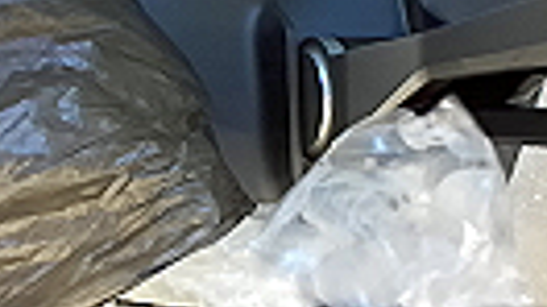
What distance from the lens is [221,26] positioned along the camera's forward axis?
38.8 cm

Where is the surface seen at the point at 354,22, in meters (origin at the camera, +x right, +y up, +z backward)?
(0.105, 0.169, -0.483)

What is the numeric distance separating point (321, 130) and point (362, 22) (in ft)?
0.70

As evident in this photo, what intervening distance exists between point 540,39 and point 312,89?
0.625ft

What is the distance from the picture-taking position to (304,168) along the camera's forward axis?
37.5 centimetres

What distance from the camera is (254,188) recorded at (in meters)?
0.39

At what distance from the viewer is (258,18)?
0.40m

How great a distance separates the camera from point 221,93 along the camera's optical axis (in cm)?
38.4

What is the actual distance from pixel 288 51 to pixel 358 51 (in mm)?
111

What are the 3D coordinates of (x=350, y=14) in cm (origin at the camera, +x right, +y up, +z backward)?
(9.9, 17.9, -48.1)

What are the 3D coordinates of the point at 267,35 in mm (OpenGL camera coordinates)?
(-7, 126, -400)

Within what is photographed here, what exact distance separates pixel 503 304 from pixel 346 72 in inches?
8.69

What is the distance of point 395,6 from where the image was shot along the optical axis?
510 mm

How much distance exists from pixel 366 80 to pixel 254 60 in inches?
5.41

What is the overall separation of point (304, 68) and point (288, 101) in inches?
1.99

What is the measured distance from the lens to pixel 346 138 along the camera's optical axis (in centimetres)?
18.5

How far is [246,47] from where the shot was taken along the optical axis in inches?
15.49

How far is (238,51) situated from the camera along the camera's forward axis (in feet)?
1.28
